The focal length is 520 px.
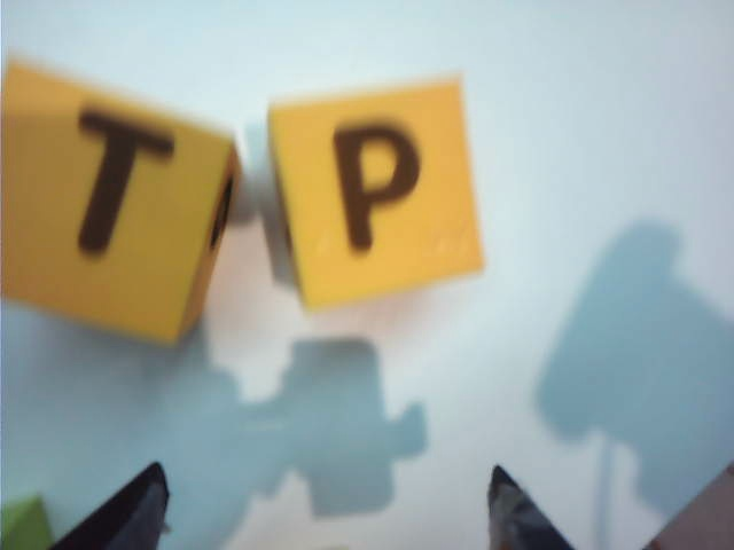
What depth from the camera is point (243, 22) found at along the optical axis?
171 mm

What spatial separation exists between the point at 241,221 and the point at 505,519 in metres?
0.126

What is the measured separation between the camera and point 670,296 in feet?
0.699

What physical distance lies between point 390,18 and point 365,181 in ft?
0.262

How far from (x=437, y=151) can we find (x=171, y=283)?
75 mm

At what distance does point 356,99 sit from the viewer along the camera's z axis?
131 millimetres

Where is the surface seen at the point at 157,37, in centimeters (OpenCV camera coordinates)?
(-6.9, -7.6, 16.6)

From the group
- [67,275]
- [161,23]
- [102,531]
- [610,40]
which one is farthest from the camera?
[610,40]

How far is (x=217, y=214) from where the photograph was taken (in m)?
0.136

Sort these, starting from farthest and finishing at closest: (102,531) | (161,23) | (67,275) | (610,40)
(610,40) → (161,23) → (67,275) → (102,531)

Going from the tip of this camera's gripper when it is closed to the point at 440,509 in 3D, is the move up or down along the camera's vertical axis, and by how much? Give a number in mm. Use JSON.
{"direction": "down", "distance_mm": 50}

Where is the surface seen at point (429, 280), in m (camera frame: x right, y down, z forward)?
(0.014, 0.001, 0.140)

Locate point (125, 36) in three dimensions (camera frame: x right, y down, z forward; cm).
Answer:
(-7.9, -7.5, 16.4)

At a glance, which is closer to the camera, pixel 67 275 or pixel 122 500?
pixel 122 500

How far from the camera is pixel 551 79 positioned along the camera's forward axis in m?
0.195

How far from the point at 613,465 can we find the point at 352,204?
0.161 m

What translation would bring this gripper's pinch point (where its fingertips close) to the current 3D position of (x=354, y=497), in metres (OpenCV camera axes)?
(0.001, 0.043, 0.096)

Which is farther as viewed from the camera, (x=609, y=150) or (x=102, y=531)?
(x=609, y=150)

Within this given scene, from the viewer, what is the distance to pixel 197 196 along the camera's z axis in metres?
0.125

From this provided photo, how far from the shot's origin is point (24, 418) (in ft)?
0.546

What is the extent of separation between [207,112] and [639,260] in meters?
0.172

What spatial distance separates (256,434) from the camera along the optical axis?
0.598 ft

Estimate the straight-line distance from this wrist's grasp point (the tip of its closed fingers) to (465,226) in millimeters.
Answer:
76

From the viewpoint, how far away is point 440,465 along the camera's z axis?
0.197 metres

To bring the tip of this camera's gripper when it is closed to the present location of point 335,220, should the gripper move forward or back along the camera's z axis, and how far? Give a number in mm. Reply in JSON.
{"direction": "forward", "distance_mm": 38}

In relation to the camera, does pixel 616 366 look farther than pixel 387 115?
Yes

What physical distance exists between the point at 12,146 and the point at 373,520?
16.3 cm
